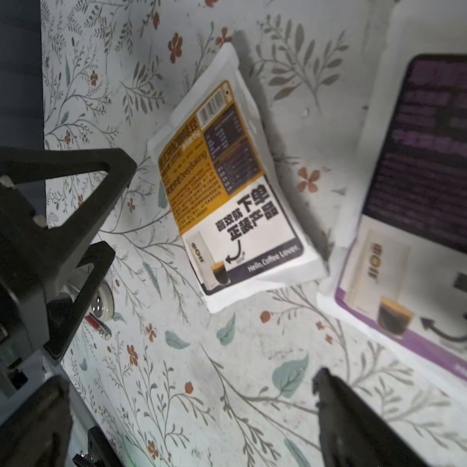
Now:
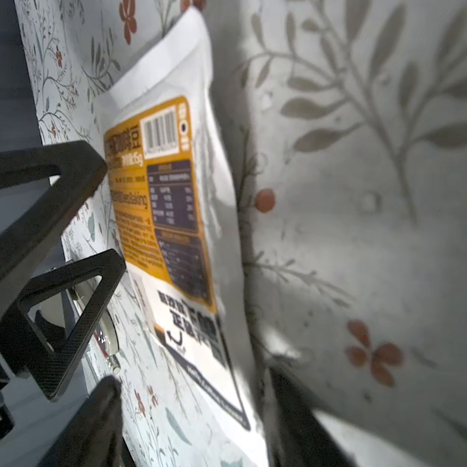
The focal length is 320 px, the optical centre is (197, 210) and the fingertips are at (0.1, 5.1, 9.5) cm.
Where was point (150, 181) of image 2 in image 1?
[207, 138]
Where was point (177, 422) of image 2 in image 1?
[176, 335]
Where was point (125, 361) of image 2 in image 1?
[120, 322]
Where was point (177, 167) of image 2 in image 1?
[227, 112]
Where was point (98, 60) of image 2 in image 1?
[140, 75]
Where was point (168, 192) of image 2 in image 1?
[221, 131]
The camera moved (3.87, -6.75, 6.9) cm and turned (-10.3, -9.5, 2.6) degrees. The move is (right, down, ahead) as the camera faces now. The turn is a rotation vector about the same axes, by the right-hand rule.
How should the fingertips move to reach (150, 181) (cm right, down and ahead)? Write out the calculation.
Same point in image 1: (207, 138)
Lens distortion: small
With the camera's turn undone = (207, 138) rotated by (10.3, 9.5, -2.6) degrees = (258, 70)
Parallax in y = 70 - 181 = -111 px
Pixels from centre = 70 - 210 = -140 px
Depth = (focal length · move down - pixels from centre · move ahead) / parallax = (320 · (-6.75) - (-140) · 6.9) / (-111) = (-2160 - (-966)) / (-111) = -1194 / (-111) = 10.8 cm
Right of the camera = (x - centre x) · depth / focal length = (150 - 197) · 10.8 / 320 = -1.6 cm
Down from the camera = (y - centre y) · depth / focal length = (181 - 210) · 10.8 / 320 = -1.0 cm
Offset = (right, down, depth) - fingertips = (-1.6, -1.0, 10.8) - (0.1, 5.1, 9.5) = (-1.7, -6.1, 1.3) cm
Would the fingertips close on that exact spot? no
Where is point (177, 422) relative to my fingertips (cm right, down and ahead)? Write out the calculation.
Same point in image 1: (176, 335)
Lens distortion: small
With the camera's turn undone = (176, 335) rotated by (10.3, 9.5, -2.6) degrees = (233, 272)
Parallax in y = 272 - 422 = -150 px
Pixels from centre = 272 - 210 = 62 px
Depth = (focal length · move down - pixels from centre · move ahead) / parallax = (320 · (-6.75) - 62 · 6.9) / (-150) = (-2160 - 427.8) / (-150) = -2587.8 / (-150) = 17.3 cm
Right of the camera ≈ -1.1 cm
Down from the camera ≈ 10.7 cm
Offset = (right, down, depth) - fingertips = (-1.1, 10.7, 17.3) - (0.1, 5.1, 9.5) = (-1.2, 5.6, 7.8) cm
Would the fingertips close on that exact spot? no
